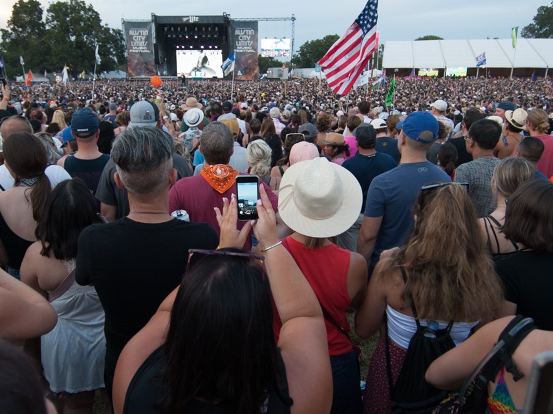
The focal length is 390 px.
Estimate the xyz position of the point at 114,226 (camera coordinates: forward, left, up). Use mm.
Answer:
(1896, 806, -96)

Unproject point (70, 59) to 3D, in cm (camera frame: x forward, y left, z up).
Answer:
(6415, 3493, 2495)

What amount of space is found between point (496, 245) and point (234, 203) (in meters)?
1.79

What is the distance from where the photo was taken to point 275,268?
1441mm

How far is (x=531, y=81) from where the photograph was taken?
153ft

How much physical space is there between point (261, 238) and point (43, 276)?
5.10 ft

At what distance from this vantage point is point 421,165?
3.32 m

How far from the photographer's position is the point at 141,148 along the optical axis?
201 cm

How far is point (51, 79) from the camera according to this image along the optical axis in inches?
2391

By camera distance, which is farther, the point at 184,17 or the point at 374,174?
the point at 184,17

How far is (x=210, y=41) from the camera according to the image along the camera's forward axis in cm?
5423

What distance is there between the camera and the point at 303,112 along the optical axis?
917 centimetres

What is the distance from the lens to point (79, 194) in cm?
233

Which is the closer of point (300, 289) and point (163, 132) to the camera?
point (300, 289)

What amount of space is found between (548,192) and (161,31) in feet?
191

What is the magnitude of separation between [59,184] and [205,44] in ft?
189

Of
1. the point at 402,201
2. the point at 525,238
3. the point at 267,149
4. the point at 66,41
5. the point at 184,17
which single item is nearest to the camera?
the point at 525,238

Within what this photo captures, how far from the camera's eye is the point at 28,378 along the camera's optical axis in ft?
2.21

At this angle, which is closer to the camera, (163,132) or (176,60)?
(163,132)

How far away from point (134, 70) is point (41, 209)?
5713 centimetres

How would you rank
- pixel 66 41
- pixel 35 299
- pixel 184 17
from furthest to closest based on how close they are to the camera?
pixel 66 41 → pixel 184 17 → pixel 35 299

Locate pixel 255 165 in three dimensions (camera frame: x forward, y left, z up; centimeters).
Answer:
(435, 24, 46)

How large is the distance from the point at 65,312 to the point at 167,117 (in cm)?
706
